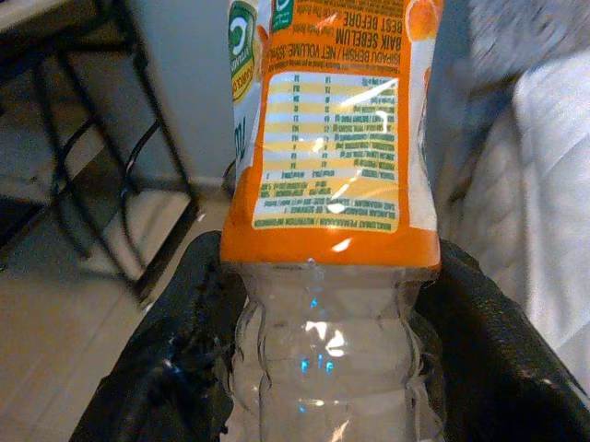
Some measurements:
the bottle at pixel (332, 138) depth value:
3 in
the point at (554, 53) distance from viewpoint:
19 in
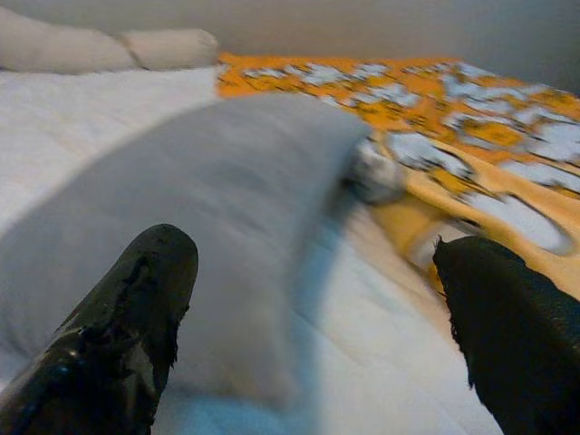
the grey pillow at pixel (198, 217) depth value:
8 in
the point at (424, 218) distance from viewpoint:
15 in
